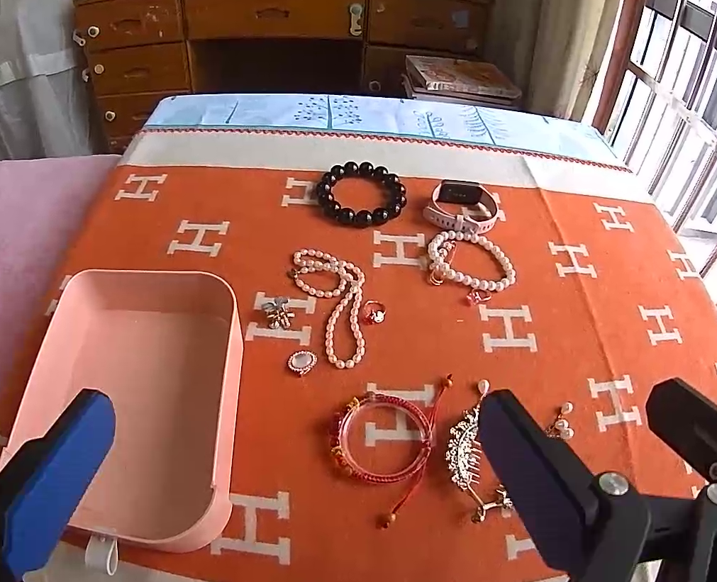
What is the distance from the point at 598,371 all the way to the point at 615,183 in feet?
1.013

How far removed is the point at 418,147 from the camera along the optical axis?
1.601 ft

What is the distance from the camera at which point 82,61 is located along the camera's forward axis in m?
1.053

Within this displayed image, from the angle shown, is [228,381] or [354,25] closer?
[228,381]

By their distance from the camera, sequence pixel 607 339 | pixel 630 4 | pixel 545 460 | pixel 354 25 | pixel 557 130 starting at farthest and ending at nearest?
pixel 354 25 > pixel 630 4 > pixel 557 130 > pixel 607 339 > pixel 545 460

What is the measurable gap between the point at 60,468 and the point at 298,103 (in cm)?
55.2

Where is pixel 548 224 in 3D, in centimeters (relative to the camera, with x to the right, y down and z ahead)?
(20.0, -6.5, 42.0)

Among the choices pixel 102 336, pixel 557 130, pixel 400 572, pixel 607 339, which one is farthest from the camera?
pixel 557 130

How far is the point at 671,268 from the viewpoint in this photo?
0.397m

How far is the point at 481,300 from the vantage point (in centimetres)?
34.3

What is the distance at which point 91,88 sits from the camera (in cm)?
114.2

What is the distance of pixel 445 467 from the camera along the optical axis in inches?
10.09

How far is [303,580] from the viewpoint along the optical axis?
0.205 meters

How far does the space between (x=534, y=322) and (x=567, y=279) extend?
7.0cm

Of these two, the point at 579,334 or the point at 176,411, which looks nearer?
the point at 176,411

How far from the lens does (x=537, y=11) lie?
815 millimetres

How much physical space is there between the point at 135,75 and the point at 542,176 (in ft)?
3.844

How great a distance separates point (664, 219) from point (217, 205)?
1.755 feet

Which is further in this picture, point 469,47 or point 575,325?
point 469,47

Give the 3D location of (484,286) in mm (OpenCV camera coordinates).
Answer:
(105, -3, 351)

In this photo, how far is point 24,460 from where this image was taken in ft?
0.217

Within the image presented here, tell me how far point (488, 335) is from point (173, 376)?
0.232 meters

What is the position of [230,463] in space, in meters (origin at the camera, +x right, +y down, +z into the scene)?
(-0.074, 0.106, 0.242)
